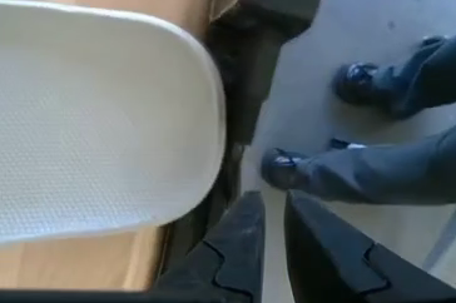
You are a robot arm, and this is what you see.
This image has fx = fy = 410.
Is the light grey-white slide seen at (x=24, y=122) left or right of the gripper, and by how much in centimeters?
For the light grey-white slide seen at (x=24, y=122): 8.5 cm left.
How much more must the gripper move forward for its fingers to be level with the light grey-white slide seen at (x=24, y=122) in centimeters?
4.7 cm from the fingertips.
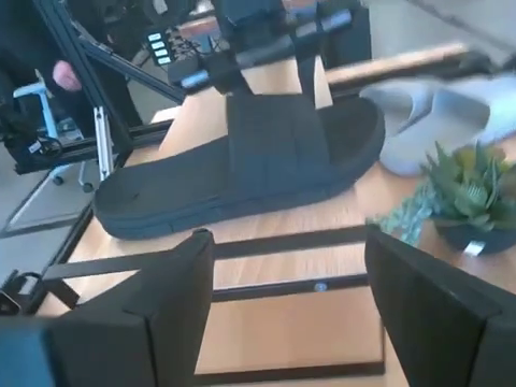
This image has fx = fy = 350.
Is the plant seen at (x=488, y=197) left or right of the gripper, and by how much in centimeters?
For the plant seen at (x=488, y=197): 18.1 cm right.
How much more must the gripper move forward for its fingers to be level with the plant seen at (x=488, y=197) in centimeters?
18.4 cm from the fingertips.
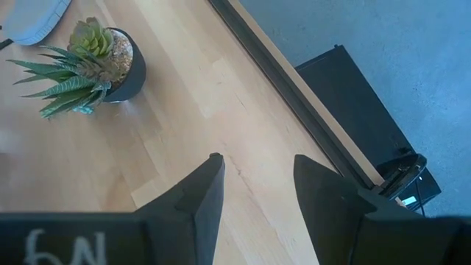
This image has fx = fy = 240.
Is the potted plant seen at (x=97, y=70) left or right of the gripper, and by how much in centimeters?
For the potted plant seen at (x=97, y=70): 17.0 cm left.
How much more must the gripper move forward for its fingers to be level with the potted plant seen at (x=97, y=70) in centimeters?
18.7 cm from the fingertips.
